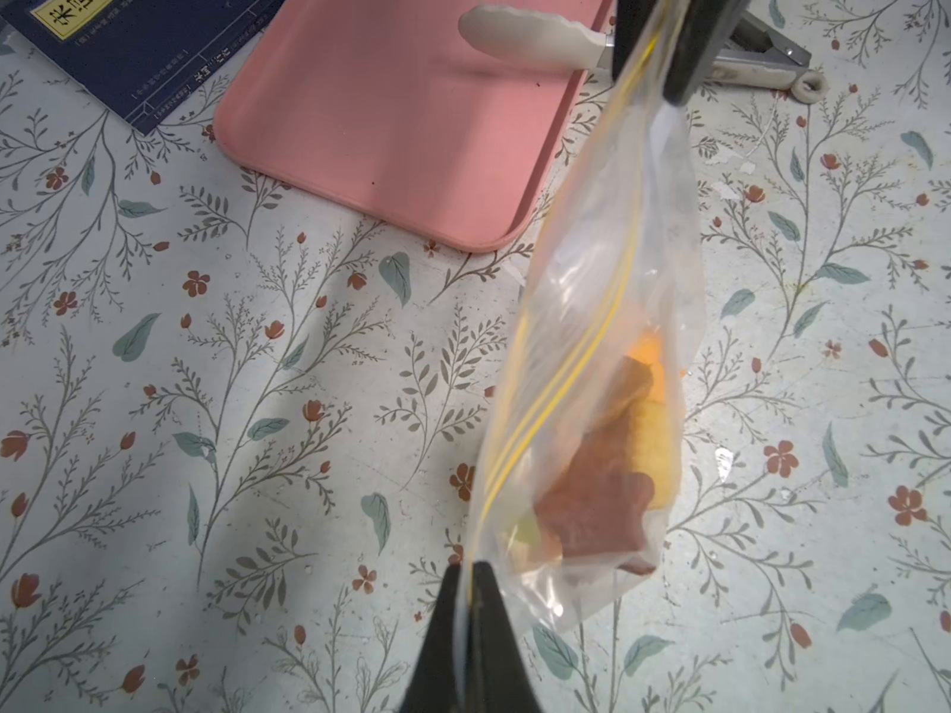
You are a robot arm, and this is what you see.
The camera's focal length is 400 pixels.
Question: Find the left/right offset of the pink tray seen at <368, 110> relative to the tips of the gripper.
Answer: Left by 6.7 cm

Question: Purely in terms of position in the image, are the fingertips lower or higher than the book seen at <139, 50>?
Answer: Lower

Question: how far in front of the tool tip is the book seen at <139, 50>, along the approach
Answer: About 28.2 cm

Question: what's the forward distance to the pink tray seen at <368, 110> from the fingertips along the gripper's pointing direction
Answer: About 25.4 cm

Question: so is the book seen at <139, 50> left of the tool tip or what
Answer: Yes

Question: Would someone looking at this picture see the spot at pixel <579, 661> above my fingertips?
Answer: No

